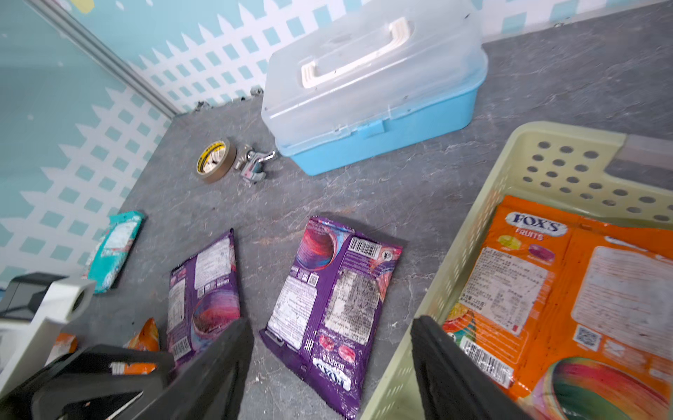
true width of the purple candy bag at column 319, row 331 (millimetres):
123
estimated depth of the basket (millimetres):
201
